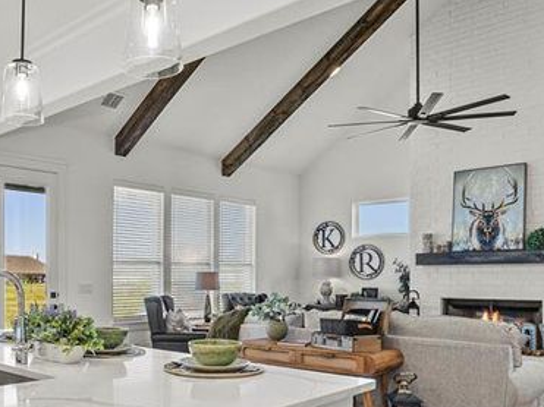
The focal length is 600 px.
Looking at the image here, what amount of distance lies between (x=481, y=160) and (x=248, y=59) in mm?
2890

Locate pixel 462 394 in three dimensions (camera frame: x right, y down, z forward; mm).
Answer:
(1119, 1181, 3917)

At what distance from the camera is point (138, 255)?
24.8ft

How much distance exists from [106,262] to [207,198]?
7.26 feet

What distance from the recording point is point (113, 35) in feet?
13.2

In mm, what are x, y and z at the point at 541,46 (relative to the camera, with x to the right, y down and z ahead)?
(2716, -1607, 7460)

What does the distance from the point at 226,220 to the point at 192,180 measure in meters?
0.95

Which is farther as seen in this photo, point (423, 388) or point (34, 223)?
point (34, 223)

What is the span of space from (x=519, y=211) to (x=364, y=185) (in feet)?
10.3

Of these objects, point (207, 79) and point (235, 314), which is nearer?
point (235, 314)

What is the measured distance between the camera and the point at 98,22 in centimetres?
406

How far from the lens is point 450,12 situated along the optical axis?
809cm

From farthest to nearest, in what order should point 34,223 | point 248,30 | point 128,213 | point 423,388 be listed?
point 128,213, point 34,223, point 423,388, point 248,30

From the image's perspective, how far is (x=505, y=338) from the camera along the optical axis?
152 inches

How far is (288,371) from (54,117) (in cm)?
518

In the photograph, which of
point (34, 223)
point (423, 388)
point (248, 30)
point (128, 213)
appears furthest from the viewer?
point (128, 213)

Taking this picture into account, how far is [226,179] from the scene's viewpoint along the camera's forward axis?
30.2 ft

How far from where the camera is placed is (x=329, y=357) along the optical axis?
3.97 m

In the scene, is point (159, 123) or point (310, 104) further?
point (310, 104)

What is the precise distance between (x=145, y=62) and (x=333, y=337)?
2480 mm

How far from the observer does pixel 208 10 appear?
11.3 ft

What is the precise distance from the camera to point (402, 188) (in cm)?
987

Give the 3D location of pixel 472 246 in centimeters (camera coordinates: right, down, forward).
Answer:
(218, 54, 754)
